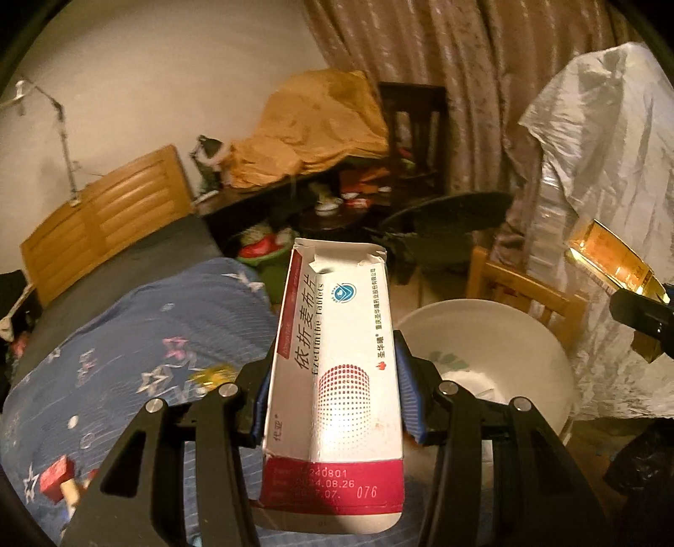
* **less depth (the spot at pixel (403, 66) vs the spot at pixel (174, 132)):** The spot at pixel (403, 66).
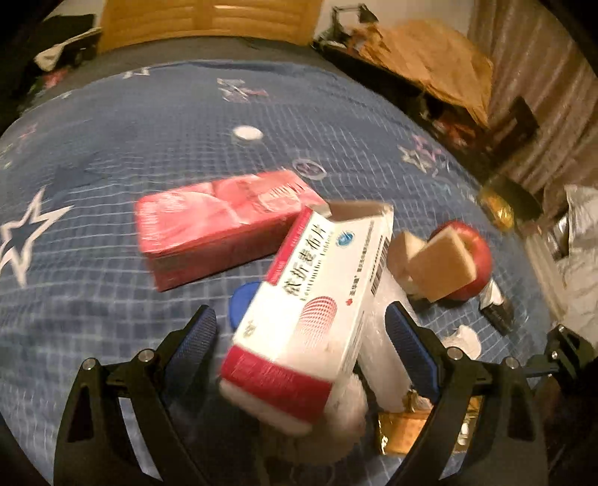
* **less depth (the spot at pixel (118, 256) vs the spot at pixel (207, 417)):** The spot at pixel (207, 417).
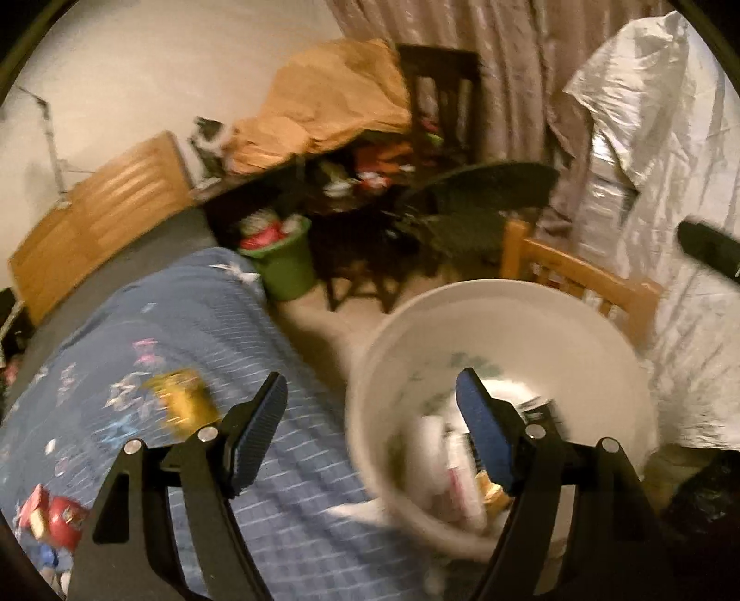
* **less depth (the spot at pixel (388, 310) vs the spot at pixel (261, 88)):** The spot at pixel (388, 310).
